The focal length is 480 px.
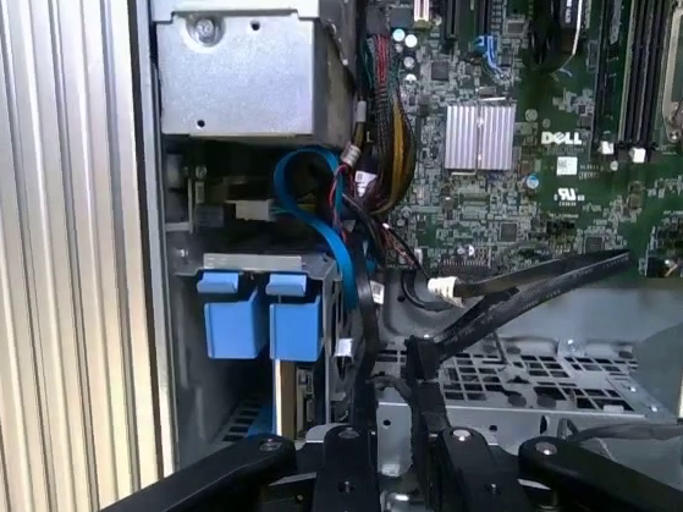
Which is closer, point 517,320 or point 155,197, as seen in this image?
point 155,197

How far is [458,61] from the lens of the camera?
0.311 metres

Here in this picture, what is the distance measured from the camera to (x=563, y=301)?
1.132 feet

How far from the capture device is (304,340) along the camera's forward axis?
8.46 inches

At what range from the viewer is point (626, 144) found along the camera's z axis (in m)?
0.296

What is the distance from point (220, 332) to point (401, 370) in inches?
5.74

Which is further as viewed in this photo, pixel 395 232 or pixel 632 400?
pixel 395 232

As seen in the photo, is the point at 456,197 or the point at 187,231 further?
the point at 456,197

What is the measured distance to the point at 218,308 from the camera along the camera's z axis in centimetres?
21.6

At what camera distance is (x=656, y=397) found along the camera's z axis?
0.276 m

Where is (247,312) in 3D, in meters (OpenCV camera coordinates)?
(-0.042, 0.025, 0.216)

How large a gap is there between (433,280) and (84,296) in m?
0.304

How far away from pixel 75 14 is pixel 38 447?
358mm

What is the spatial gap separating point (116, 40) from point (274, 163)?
0.175 m

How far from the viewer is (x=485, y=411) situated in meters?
0.271

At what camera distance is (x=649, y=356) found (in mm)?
287

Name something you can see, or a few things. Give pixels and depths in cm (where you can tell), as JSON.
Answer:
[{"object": "disk", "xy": [295, 330], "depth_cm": 21.4}, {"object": "metal cage", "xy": [527, 378], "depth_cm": 30.5}, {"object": "thin black wire", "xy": [539, 287]}]

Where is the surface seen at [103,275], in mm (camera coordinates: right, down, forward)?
(-190, 16, 390)
